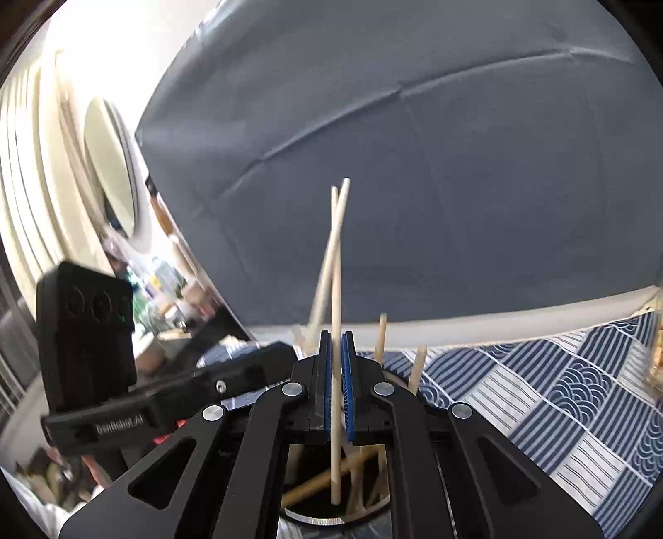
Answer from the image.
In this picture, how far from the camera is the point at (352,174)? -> About 0.288 meters.
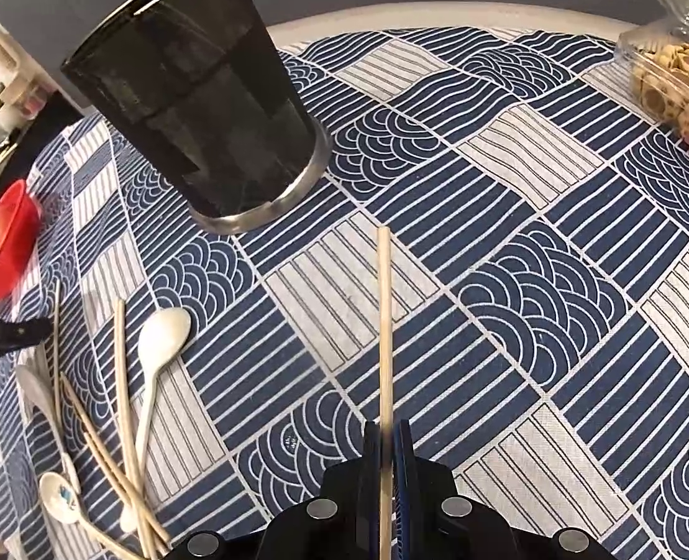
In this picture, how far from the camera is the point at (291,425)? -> About 0.185 meters.
